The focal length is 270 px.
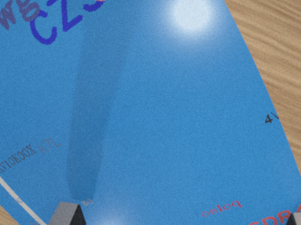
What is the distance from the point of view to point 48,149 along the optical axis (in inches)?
4.37

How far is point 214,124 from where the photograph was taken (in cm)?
9.3

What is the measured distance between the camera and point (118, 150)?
0.105 meters

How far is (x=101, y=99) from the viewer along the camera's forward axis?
0.314 ft

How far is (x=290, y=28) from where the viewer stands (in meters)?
0.094

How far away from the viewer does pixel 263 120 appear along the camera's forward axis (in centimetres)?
8.9

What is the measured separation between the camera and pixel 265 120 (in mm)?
89

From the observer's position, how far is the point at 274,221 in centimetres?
11.0

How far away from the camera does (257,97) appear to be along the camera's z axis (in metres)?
0.085
